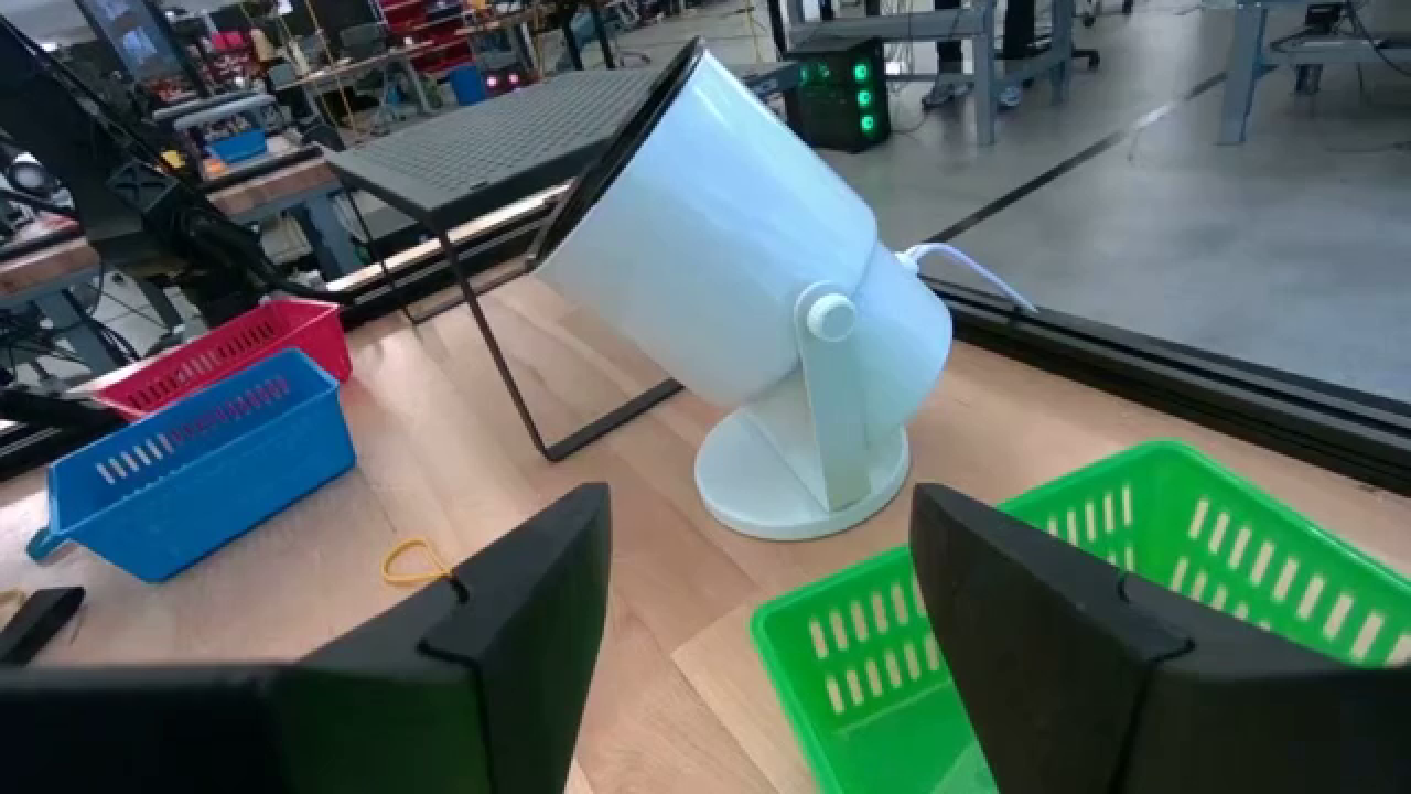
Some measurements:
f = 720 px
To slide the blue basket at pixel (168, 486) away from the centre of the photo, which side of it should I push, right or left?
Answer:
Right
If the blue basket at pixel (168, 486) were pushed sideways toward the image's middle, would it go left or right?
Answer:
Right
